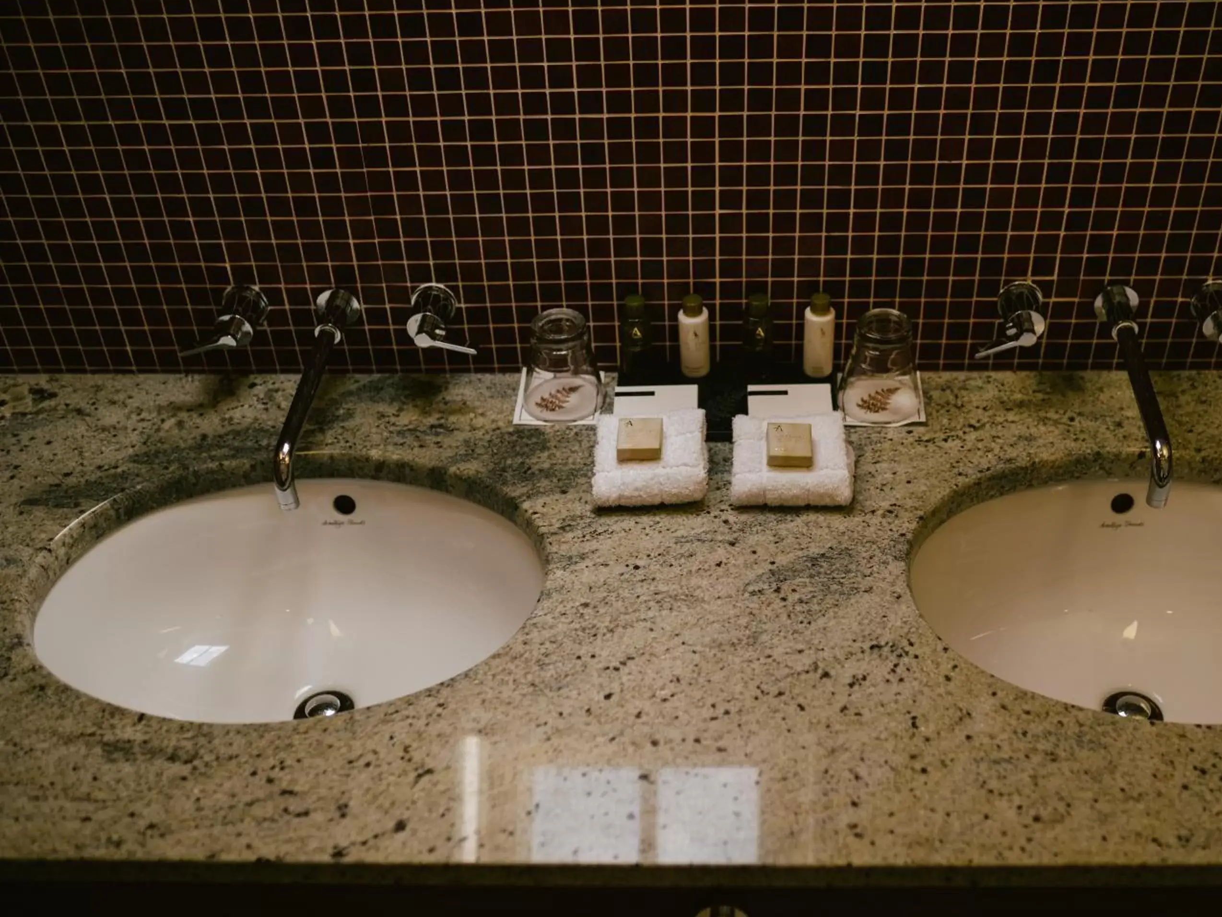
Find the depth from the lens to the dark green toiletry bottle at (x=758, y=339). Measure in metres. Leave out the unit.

1.702

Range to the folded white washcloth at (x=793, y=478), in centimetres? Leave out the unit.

157.1

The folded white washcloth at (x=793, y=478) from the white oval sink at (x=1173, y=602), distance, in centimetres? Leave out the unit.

39.7

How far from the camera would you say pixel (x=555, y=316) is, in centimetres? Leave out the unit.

167.5

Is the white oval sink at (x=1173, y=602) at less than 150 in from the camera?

yes

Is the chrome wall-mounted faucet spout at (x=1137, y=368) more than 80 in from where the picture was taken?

no

